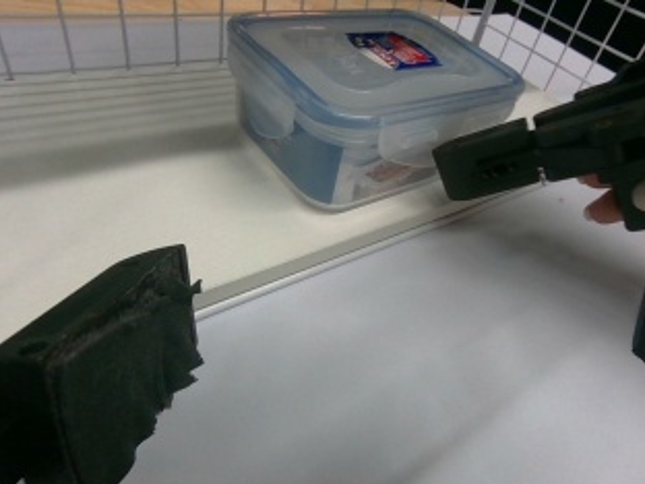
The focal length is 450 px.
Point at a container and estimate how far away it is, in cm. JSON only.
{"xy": [369, 98], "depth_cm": 17.0}
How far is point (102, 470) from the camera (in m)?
0.06
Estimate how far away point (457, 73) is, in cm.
20.4
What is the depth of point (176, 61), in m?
0.25
